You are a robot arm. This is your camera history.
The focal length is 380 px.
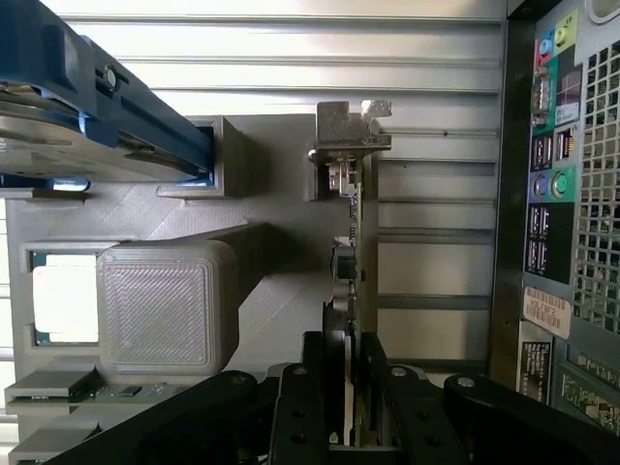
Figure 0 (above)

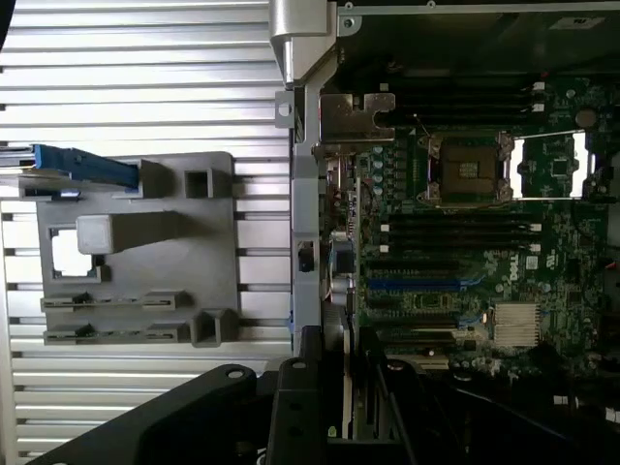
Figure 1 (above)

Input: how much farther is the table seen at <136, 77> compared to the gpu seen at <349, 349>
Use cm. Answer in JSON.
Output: {"estimate_cm": 27.3}
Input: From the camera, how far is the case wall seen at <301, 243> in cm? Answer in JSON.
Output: {"estimate_cm": 24.4}
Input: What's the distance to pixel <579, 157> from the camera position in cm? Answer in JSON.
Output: {"estimate_cm": 33.1}
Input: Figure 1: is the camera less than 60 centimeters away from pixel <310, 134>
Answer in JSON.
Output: {"estimate": true}
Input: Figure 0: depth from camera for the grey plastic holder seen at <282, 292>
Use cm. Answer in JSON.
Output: {"estimate_cm": 22.2}
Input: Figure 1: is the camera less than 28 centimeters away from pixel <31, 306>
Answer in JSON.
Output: {"estimate": false}
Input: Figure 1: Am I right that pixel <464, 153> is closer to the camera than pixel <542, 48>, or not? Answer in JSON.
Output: {"estimate": false}
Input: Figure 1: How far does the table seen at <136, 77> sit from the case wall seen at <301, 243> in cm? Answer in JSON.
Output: {"estimate_cm": 30.5}
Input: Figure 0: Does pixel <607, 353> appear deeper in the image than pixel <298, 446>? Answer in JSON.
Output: {"estimate": true}
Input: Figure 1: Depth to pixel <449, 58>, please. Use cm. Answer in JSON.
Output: {"estimate_cm": 33.6}
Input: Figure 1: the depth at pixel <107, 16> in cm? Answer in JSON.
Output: {"estimate_cm": 40.5}
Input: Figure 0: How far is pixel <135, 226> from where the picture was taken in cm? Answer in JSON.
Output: {"estimate_cm": 22.1}
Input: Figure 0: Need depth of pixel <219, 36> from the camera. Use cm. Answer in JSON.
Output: {"estimate_cm": 22.1}
